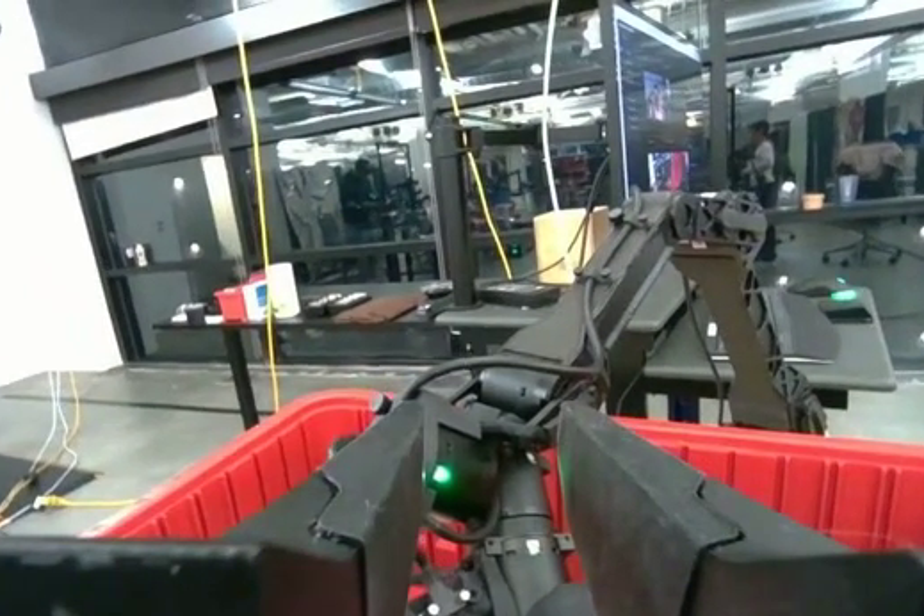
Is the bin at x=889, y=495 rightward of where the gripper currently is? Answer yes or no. Yes
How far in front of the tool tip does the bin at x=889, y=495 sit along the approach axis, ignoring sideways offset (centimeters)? Approximately 22.6cm
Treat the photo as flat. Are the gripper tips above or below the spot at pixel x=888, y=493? Above
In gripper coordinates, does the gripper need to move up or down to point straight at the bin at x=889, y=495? Down
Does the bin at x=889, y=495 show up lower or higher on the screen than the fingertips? Lower
